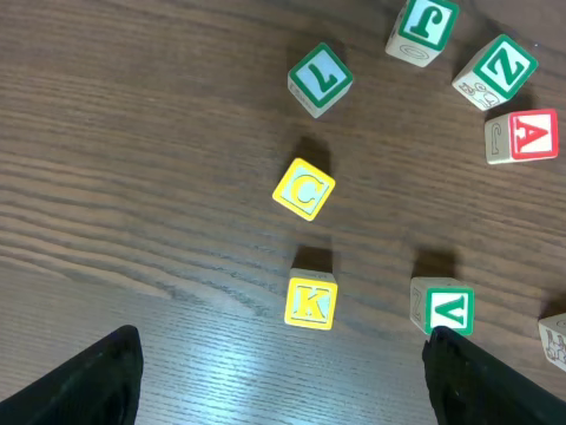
If the yellow cube at <307, 184> tows the block at <491, 80> behind it, which way is the pair heading in the image, left or right?
left

Scanning the photo from left to right, which object comes up first: the block at <491, 80> or the yellow cube at <307, 184>?
the yellow cube

If the image is revealed gradually from the bottom up, which of the block at <491, 80> or the yellow cube at <307, 184> appears last?
the block

